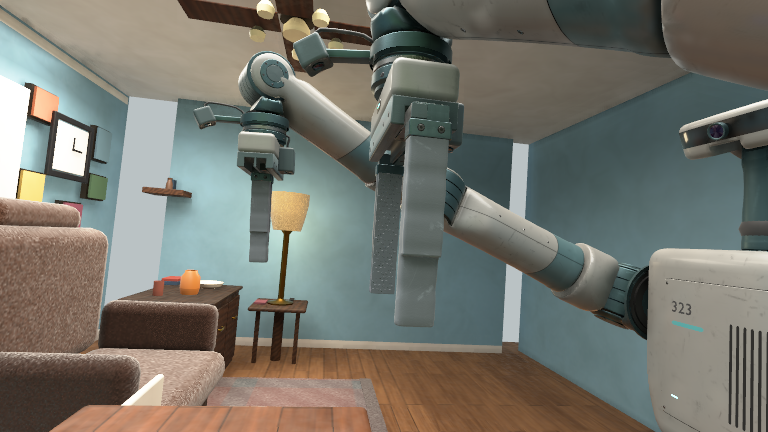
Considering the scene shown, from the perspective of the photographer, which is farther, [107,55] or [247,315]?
[247,315]

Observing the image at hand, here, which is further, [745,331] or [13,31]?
[13,31]

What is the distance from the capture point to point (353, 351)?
167.50 inches

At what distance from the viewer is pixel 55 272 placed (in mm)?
1820

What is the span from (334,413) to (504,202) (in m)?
4.212

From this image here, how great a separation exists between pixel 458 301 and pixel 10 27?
4.680 m

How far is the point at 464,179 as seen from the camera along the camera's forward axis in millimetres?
4674

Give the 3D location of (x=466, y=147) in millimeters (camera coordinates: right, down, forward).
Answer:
(1029, -854, 4699)

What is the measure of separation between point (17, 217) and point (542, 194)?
459.6 cm

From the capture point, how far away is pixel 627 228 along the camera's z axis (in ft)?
10.651

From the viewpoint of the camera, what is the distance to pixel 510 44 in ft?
8.498

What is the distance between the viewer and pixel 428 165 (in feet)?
0.769

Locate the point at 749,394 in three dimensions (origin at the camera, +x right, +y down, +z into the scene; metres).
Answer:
(0.447, 0.218, 0.461)

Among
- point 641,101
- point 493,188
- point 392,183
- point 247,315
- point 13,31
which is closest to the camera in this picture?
point 392,183

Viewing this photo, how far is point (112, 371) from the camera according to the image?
1333 millimetres

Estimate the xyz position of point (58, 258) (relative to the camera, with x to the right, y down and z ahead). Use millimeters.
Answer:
(-1583, 207, 1832)

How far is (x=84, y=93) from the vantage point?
138.29 inches

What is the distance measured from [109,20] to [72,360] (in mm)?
2466

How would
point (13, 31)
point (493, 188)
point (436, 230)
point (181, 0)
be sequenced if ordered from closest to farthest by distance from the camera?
point (436, 230)
point (181, 0)
point (13, 31)
point (493, 188)

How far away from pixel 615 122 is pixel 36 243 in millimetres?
4233

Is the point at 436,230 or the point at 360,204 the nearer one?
the point at 436,230

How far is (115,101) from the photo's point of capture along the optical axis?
4017 mm

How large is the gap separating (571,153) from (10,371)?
450.2 centimetres
